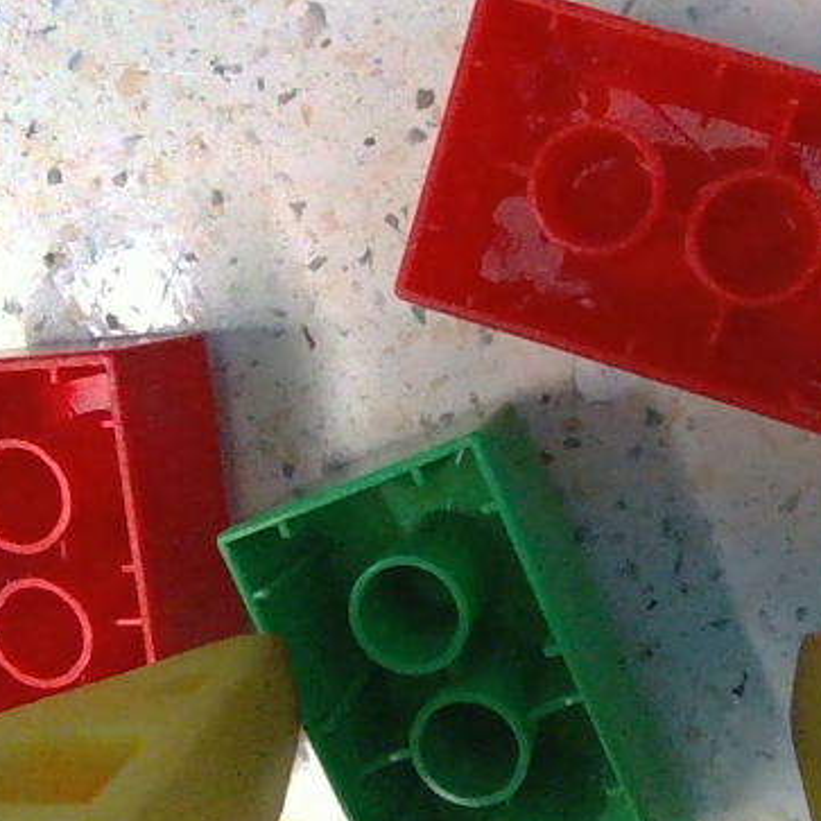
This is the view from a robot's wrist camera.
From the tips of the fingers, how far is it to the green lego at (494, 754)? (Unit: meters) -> 0.013 m
